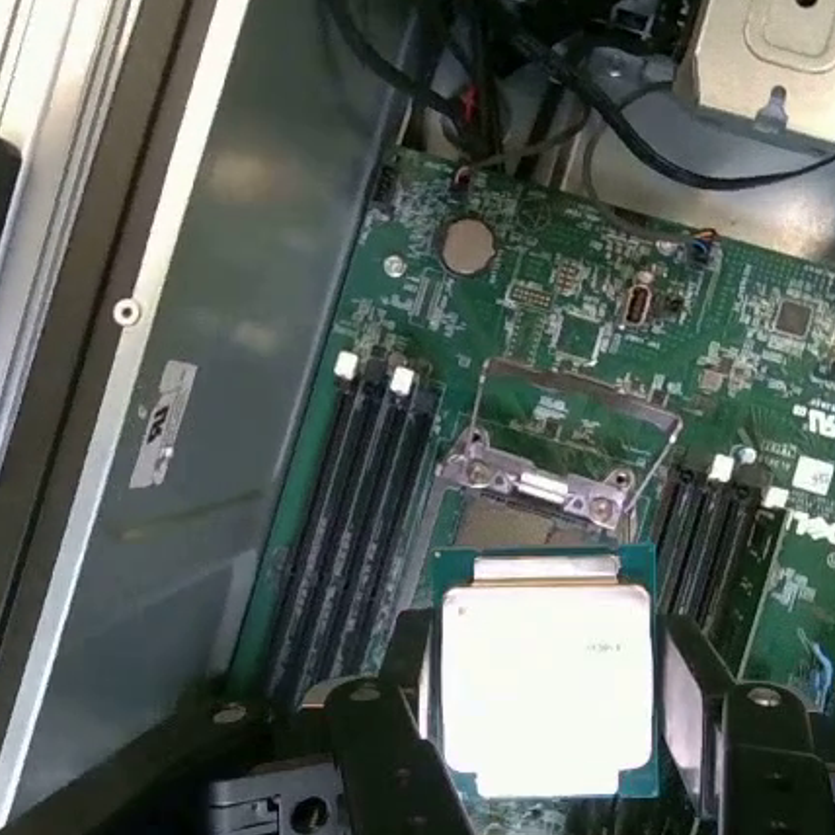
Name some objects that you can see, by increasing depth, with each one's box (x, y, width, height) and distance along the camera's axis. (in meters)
black cable: [466, 103, 123, 67], 0.271 m
metal CPU socket bracket: [439, 357, 244, 174], 0.279 m
black RAM slot: [695, 486, 66, 150], 0.279 m
black RAM slot: [671, 484, 65, 134], 0.280 m
black RAM slot: [654, 468, 41, 76], 0.281 m
black RAM slot: [336, 390, 101, 283], 0.285 m
black RAM slot: [291, 392, 117, 308], 0.287 m
black RAM slot: [269, 361, 117, 341], 0.288 m
black cable: [468, 14, 35, 142], 0.295 m
black cable: [579, 82, 110, 160], 0.298 m

